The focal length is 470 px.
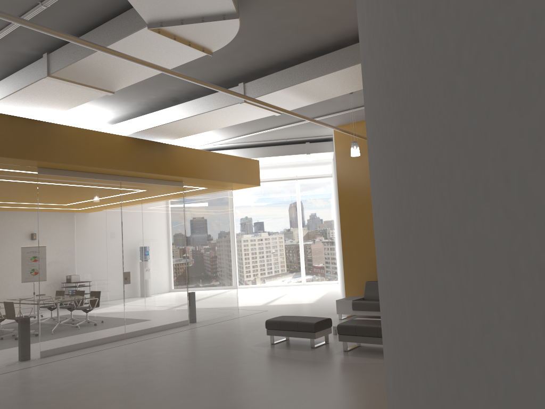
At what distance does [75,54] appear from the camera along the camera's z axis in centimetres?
595

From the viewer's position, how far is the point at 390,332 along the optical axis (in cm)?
282

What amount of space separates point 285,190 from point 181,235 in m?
9.41

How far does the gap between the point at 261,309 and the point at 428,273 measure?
11.3 meters

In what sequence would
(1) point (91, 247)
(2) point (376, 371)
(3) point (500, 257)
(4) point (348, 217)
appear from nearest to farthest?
1. (3) point (500, 257)
2. (2) point (376, 371)
3. (1) point (91, 247)
4. (4) point (348, 217)

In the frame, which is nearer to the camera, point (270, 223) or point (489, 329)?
point (489, 329)

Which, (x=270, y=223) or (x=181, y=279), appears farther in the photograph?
(x=270, y=223)

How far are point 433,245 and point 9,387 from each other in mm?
6619

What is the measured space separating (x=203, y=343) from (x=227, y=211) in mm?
4396

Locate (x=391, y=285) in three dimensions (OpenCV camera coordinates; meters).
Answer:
(0.67, 0.45, 2.64)

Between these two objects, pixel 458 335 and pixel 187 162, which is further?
pixel 187 162

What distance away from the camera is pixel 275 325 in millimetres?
7961

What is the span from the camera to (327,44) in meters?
6.79

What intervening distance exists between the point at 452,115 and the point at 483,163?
25cm

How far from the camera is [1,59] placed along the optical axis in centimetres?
665

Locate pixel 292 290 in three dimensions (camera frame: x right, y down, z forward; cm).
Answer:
(74, 319, 1754)

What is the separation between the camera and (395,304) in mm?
2521

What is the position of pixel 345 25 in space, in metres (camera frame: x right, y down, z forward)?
(0.97, -2.36, 6.24)

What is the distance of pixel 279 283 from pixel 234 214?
342cm

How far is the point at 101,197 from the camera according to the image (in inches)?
365

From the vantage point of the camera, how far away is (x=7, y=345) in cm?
762

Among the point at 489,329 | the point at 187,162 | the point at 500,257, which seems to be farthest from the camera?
the point at 187,162

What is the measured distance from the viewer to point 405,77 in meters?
1.81
